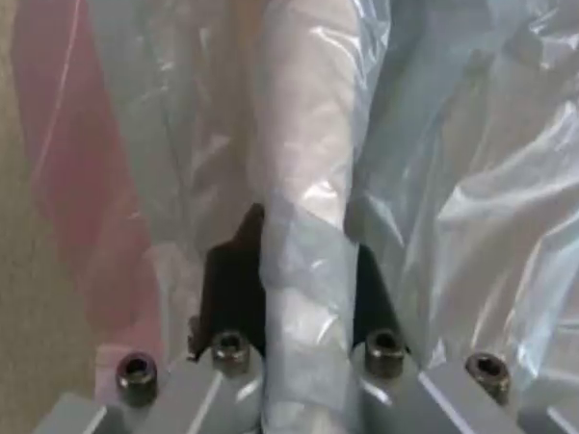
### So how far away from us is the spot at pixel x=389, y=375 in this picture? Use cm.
9.8 centimetres

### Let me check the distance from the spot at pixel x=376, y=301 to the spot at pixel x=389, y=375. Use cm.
1.6 centimetres

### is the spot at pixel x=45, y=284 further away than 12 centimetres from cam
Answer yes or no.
yes

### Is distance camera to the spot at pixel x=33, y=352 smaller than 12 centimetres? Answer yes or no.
no

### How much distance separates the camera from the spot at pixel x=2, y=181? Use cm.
31.0 centimetres

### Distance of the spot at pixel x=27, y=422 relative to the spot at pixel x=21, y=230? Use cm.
9.6 centimetres

